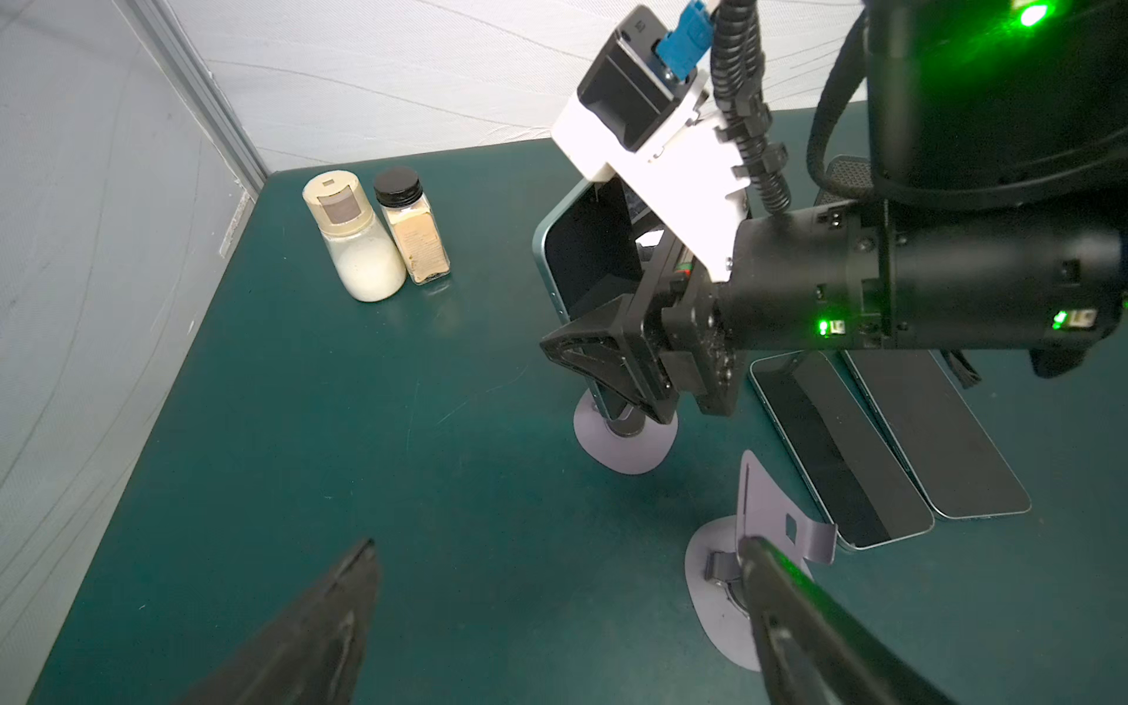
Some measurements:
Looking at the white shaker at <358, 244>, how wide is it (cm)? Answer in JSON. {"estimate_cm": 5.5}
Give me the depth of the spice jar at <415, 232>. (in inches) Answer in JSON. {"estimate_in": 15.3}
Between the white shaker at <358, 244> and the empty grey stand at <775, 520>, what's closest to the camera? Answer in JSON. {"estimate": "empty grey stand"}
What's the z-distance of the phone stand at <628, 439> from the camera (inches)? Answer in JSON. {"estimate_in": 12.8}
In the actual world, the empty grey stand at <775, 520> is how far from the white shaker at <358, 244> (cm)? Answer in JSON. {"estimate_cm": 38.8}
